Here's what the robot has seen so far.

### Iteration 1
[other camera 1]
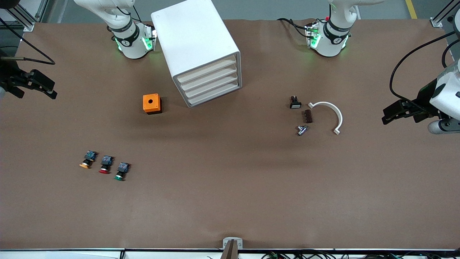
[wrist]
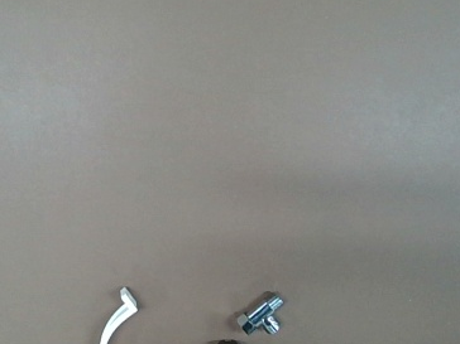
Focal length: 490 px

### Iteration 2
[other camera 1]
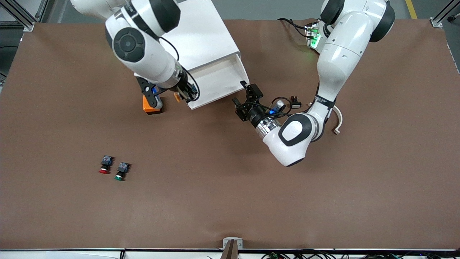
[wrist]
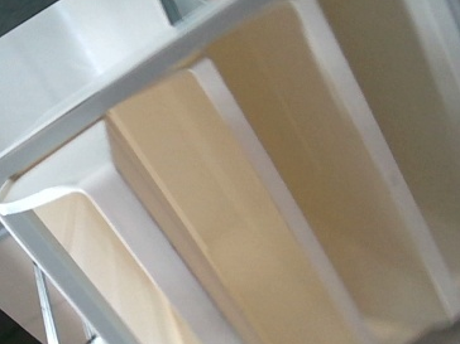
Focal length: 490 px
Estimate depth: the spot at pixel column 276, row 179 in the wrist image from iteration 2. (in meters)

0.300 meters

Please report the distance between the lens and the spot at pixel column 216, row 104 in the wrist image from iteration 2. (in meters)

0.283 meters

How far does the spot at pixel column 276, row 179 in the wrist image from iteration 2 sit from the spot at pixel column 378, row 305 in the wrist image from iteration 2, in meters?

0.157 meters

